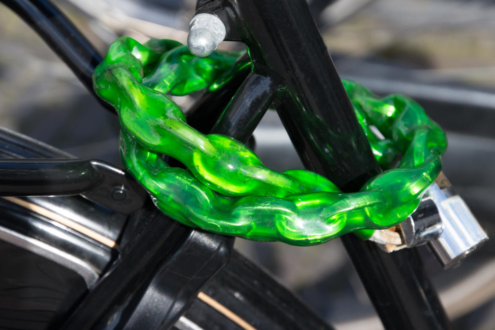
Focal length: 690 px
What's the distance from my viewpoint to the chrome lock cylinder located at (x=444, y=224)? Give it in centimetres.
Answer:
Roughly 43.5 centimetres from the viewpoint.
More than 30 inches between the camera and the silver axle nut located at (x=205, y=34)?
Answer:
Nope.
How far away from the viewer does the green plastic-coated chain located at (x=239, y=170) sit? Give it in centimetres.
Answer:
It's 37.1 centimetres away.
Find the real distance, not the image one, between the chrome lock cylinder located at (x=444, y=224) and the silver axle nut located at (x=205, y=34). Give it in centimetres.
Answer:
They're about 19.4 centimetres apart.
